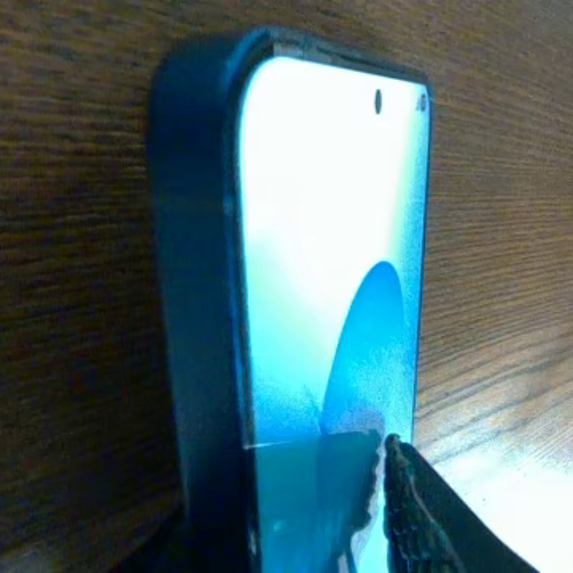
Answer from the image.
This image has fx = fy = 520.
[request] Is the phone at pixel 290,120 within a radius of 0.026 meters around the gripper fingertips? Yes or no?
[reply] No
